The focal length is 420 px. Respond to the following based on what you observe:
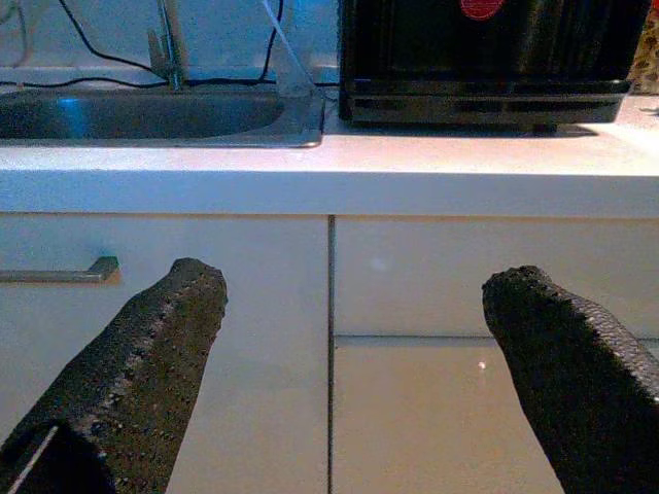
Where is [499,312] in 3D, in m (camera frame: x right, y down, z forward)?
(0.041, 0.017, 0.098)

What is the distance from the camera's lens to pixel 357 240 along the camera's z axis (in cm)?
34.7

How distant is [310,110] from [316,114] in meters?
0.029

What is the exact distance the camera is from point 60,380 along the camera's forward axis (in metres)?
0.059

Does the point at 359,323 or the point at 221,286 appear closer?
the point at 221,286

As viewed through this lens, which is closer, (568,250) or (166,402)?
(166,402)

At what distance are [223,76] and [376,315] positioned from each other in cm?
60.1

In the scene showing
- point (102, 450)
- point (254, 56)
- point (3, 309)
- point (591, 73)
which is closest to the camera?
point (102, 450)

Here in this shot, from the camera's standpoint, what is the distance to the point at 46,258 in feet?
1.153

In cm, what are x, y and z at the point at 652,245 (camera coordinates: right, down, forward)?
(27.2, 0.4, 34.3)

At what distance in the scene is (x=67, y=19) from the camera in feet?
2.408

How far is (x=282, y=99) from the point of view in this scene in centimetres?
66.5

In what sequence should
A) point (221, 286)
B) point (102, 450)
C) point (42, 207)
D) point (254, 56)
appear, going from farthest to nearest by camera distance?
point (254, 56), point (42, 207), point (221, 286), point (102, 450)

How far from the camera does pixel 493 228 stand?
33.6 centimetres

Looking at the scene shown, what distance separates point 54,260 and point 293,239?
0.208 metres

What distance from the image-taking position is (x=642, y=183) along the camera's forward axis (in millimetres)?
310

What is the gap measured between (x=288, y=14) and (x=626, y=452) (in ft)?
2.634

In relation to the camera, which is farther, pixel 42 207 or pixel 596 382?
pixel 42 207

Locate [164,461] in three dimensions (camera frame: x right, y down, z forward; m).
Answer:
(-0.028, 0.037, 0.070)

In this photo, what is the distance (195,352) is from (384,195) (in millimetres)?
251

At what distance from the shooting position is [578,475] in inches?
2.77

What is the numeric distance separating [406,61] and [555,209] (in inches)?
8.80

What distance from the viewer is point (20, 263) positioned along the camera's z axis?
35.3cm
